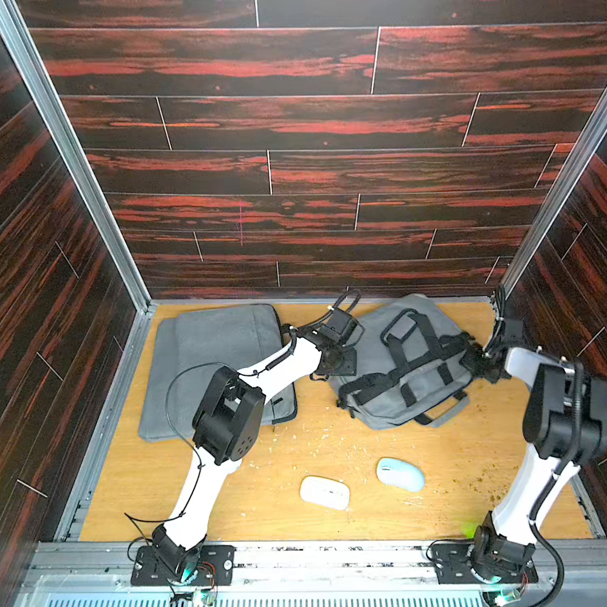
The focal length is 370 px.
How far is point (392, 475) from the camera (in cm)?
85.5
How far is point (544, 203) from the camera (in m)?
0.979
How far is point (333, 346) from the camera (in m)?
0.732
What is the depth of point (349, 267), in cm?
113.4
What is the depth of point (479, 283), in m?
1.212
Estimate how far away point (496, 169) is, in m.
0.913
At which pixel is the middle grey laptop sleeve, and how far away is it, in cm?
(224, 334), 104.3 cm
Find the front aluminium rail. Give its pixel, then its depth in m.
(271, 575), 0.745 m
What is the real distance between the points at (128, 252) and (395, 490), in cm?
98.1
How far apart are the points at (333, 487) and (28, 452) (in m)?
0.640
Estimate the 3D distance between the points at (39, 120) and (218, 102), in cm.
38.8
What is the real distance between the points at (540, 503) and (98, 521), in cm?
87.3
